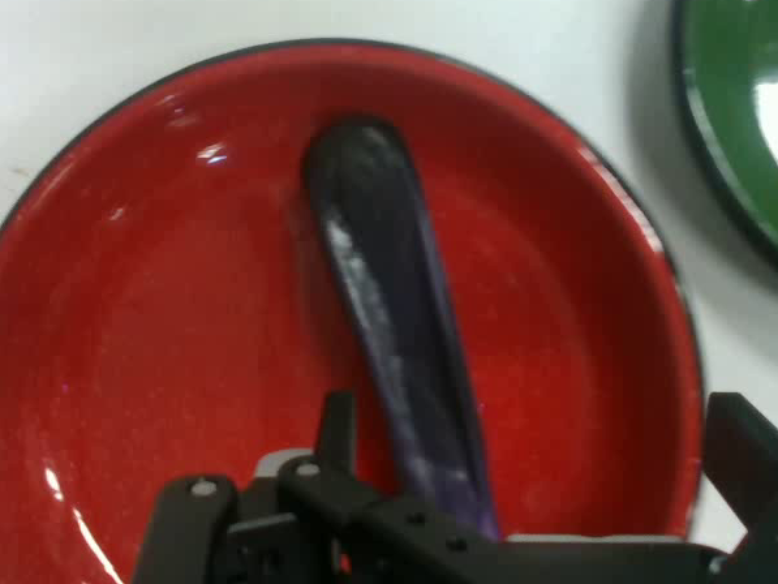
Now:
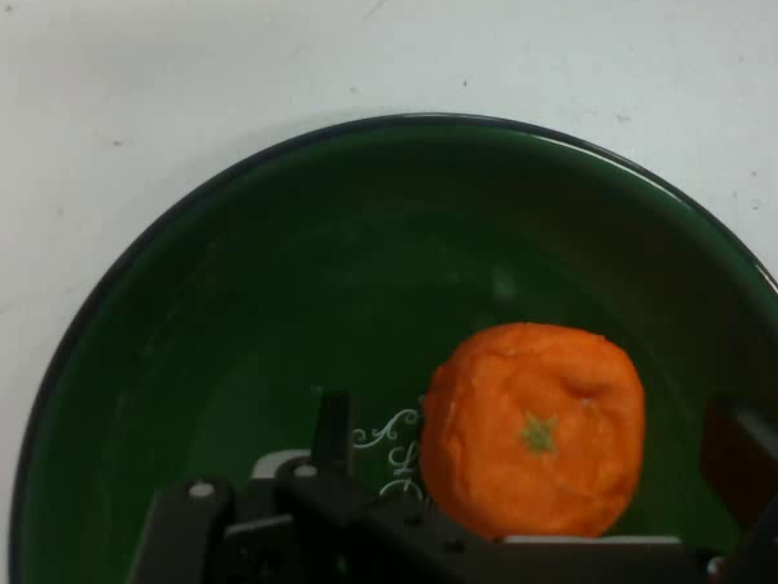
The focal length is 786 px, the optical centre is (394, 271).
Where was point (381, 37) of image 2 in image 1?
out of view
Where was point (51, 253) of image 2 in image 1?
out of view
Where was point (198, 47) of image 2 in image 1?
out of view
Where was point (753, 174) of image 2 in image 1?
out of view
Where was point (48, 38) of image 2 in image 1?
out of view
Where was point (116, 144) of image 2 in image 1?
out of view
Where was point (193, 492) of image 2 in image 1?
on the gripper
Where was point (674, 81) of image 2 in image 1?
out of view
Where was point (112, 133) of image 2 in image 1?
out of view
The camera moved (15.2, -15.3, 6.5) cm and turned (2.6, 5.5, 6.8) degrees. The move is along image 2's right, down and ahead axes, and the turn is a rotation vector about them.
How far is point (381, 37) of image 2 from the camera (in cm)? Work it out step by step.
Match in image 1: out of view, so can't triangulate
Estimated depth ≈ 27.1 cm
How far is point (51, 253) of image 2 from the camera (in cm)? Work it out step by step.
Match in image 1: out of view, so can't triangulate
Estimated depth ≈ 25.7 cm
